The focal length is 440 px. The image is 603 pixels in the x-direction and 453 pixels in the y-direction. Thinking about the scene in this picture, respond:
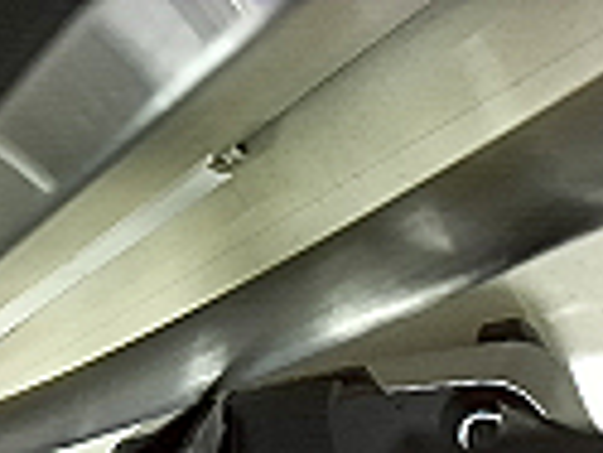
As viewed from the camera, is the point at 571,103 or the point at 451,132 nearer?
the point at 571,103

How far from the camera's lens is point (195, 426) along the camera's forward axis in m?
0.122

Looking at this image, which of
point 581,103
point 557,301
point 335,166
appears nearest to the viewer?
point 581,103

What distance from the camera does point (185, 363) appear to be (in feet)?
0.521

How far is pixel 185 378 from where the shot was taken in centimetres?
15.7

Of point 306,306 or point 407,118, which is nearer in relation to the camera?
point 306,306

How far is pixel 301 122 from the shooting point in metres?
0.864

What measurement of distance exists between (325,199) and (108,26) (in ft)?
2.305

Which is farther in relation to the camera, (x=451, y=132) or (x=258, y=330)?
(x=451, y=132)

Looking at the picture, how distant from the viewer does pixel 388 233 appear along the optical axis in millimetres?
137

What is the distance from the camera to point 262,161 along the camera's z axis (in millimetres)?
905

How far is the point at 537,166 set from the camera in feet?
0.408

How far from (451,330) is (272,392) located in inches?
11.66

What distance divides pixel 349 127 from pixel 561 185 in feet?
2.332

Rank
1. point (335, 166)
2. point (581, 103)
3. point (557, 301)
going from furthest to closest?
point (335, 166)
point (557, 301)
point (581, 103)

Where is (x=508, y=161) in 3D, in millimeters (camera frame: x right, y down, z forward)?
(61, -19, 129)

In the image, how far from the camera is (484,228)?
125 mm

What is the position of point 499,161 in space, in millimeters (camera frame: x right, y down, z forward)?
(59, -19, 131)

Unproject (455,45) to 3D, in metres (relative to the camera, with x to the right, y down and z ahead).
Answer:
(0.255, -0.300, 0.724)

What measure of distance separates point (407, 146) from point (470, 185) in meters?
0.648

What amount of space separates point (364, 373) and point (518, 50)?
0.541m

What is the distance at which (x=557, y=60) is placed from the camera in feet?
2.145

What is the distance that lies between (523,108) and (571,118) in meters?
0.619
